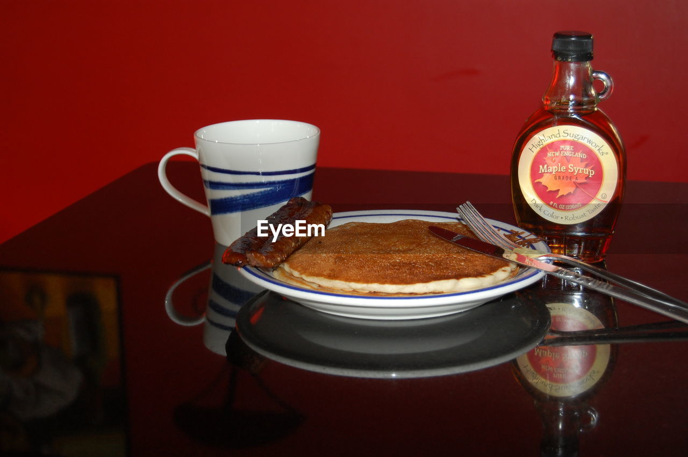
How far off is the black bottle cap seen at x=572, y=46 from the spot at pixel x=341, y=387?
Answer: ~310 millimeters
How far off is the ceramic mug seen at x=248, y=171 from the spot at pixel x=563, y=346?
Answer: ~275 millimeters
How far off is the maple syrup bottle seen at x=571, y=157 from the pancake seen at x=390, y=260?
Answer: ~170 millimeters
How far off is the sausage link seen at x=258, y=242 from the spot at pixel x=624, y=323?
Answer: ~243 millimeters
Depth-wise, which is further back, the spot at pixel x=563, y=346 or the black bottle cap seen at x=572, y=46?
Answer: The black bottle cap seen at x=572, y=46
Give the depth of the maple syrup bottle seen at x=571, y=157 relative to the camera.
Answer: ~744 millimeters
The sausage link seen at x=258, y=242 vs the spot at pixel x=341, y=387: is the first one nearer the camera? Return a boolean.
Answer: False
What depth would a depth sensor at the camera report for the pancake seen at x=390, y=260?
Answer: ~671 millimeters
